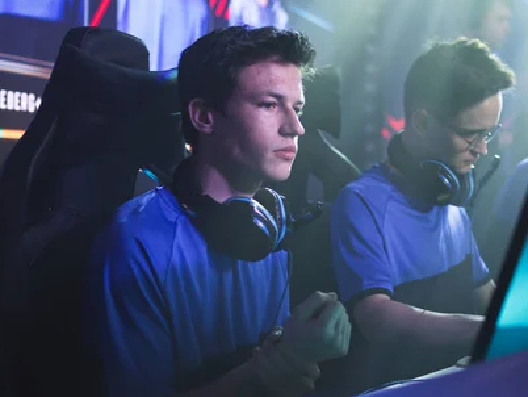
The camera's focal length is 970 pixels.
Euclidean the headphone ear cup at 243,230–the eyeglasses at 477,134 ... 0.67 m.
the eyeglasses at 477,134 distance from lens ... 1.98 m.
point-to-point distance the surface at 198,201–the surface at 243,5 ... 1.16 m.
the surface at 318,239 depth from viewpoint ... 1.81 m.
